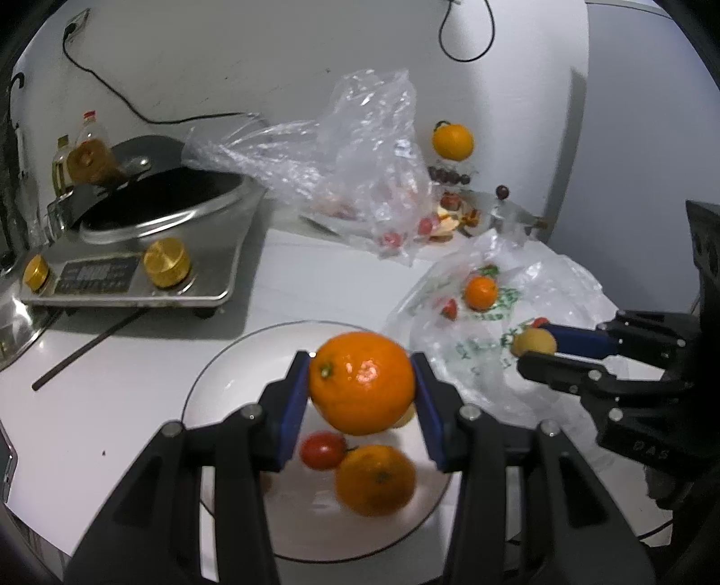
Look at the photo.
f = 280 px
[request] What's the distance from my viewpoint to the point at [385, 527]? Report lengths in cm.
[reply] Maybe 10.9 cm.
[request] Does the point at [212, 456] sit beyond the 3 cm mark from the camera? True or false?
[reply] true
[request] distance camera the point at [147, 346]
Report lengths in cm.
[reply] The point at [147, 346] sits about 20.9 cm away.
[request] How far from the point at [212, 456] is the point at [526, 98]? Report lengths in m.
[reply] Estimated: 0.991 m.
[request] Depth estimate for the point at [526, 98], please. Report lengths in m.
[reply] It's 0.573 m away.
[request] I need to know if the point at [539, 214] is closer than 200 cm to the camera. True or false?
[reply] true
